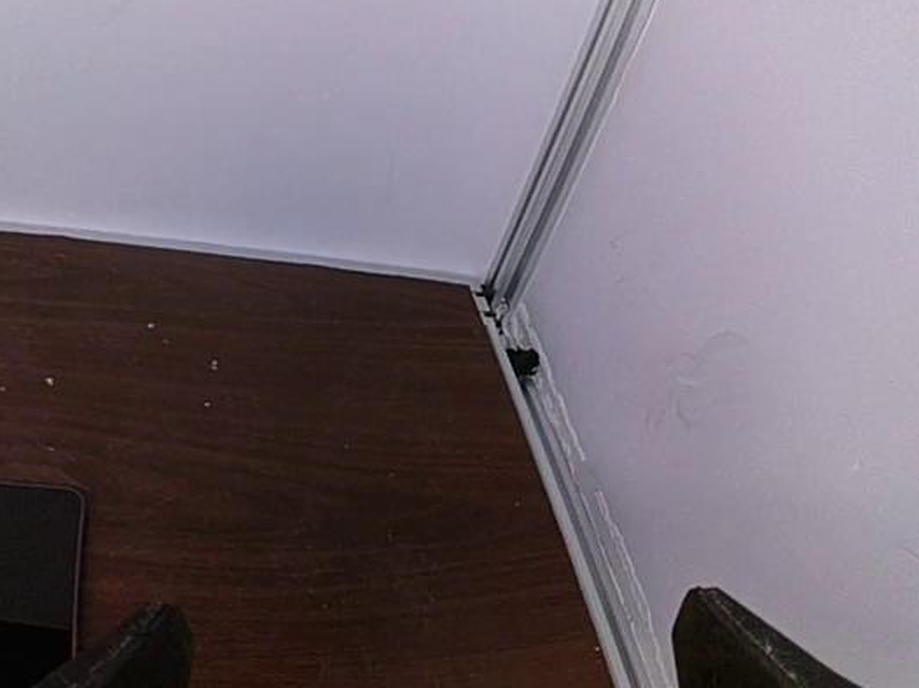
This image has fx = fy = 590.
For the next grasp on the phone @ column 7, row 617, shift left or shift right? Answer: Left
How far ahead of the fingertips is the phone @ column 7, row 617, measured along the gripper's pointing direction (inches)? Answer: 2.8in
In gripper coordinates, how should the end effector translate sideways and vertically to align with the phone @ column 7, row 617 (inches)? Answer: 7.7in to the left / 4.9in down
